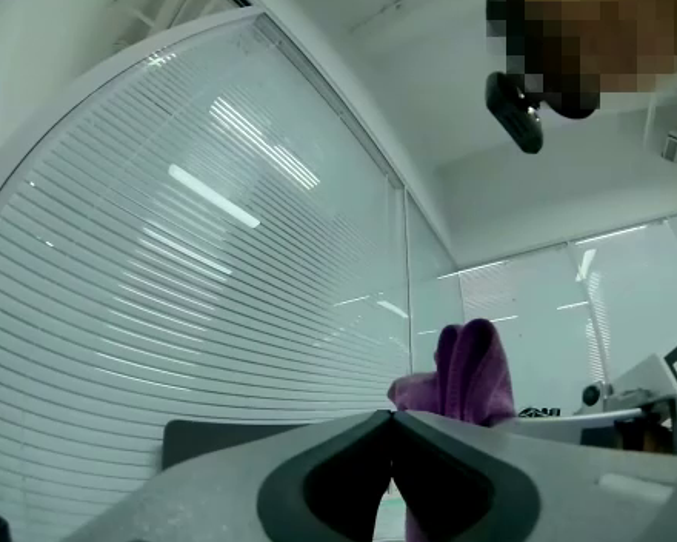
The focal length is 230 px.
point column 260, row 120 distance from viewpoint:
693mm
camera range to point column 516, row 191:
1933mm
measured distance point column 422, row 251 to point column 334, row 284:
925mm
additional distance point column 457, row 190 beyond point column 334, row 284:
1673mm
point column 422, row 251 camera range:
1467mm
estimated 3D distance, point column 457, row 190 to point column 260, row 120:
2412mm
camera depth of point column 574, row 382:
1060mm
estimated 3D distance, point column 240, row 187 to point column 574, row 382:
2310mm
